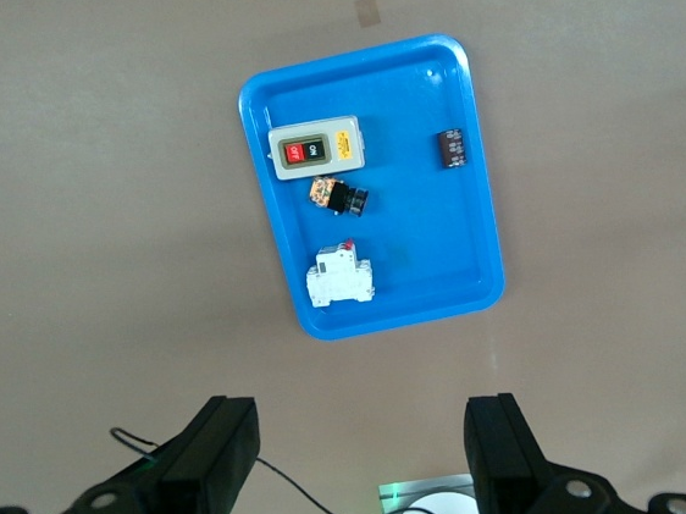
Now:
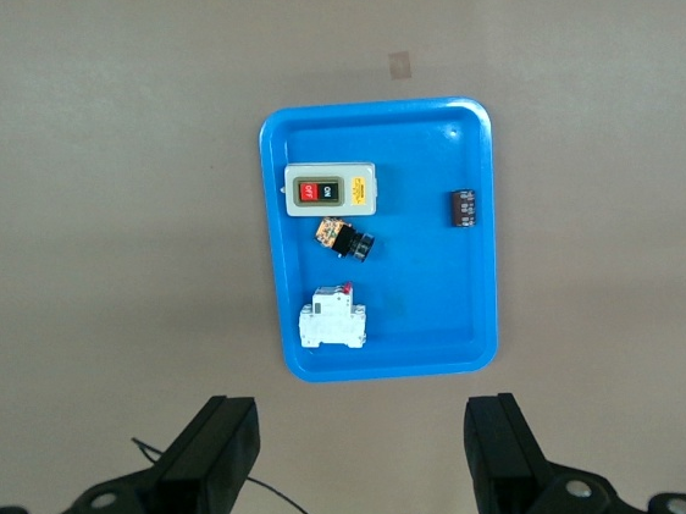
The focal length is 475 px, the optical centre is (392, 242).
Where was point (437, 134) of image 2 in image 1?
[416, 77]
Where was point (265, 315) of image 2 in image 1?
[274, 282]
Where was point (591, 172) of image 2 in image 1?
[577, 93]
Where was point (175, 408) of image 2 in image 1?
[204, 382]
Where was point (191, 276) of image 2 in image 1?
[196, 254]
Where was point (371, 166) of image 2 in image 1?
[353, 119]
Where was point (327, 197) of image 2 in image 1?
[314, 155]
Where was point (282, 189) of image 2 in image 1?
[269, 155]
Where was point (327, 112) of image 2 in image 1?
[301, 71]
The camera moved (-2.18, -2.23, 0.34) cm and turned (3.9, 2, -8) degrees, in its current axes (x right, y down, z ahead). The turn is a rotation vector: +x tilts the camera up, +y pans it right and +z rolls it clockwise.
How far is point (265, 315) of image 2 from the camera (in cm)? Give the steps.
Same point in image 1: (274, 282)
Lens distortion: small
Corrected for the turn = (274, 282) rotated by (-3.9, -2, 8) degrees = (249, 297)
Shift in y = 297 - 315 = -18 px
Pixels from centre = 297 - 242 = 55 px
Depth = (focal length * move down - pixels from centre * move ahead) / shift = (475 * (-2.23) - 55 * 0.34) / (-18) = (-1059.25 - 18.7) / (-18) = -1077.95 / (-18) = 59.9 cm
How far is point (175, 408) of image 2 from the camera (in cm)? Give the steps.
Same point in image 1: (204, 382)
Lens distortion: small
Corrected for the turn = (204, 382) rotated by (-3.9, -2, 8) degrees = (160, 390)
Shift in y = 390 - 408 = -18 px
Pixels from centre = 390 - 242 = 148 px
Depth = (focal length * move down - pixels from centre * move ahead) / shift = (475 * (-2.23) - 148 * 0.34) / (-18) = (-1059.25 - 50.32) / (-18) = -1109.57 / (-18) = 61.6 cm
